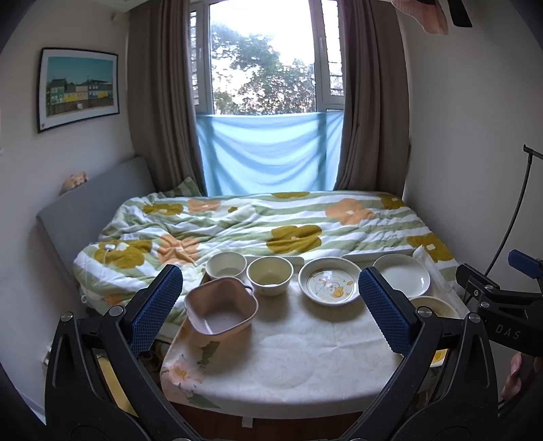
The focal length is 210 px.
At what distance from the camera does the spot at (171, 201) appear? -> The spot at (171, 201) sits 139.9 centimeters from the camera.
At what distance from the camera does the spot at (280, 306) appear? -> The spot at (280, 306) sits 47.0 centimeters from the camera.
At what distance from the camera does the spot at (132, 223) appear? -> The spot at (132, 223) sits 101.0 centimeters from the camera.
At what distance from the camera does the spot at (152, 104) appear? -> The spot at (152, 104) sits 135.0 centimeters from the camera.
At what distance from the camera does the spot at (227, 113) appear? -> The spot at (227, 113) sits 157.8 centimeters from the camera.
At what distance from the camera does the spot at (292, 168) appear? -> The spot at (292, 168) sits 172.5 centimeters from the camera.
